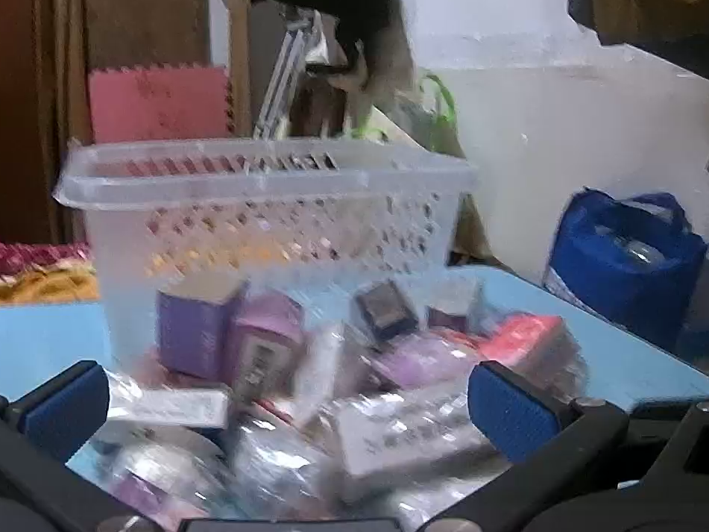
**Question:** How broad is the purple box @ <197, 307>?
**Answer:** 4.1cm

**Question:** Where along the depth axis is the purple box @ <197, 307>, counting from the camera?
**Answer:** 29.0cm

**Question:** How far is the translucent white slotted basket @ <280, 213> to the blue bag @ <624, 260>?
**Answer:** 59.2cm

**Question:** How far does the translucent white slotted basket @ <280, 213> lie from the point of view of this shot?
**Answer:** 33.7cm

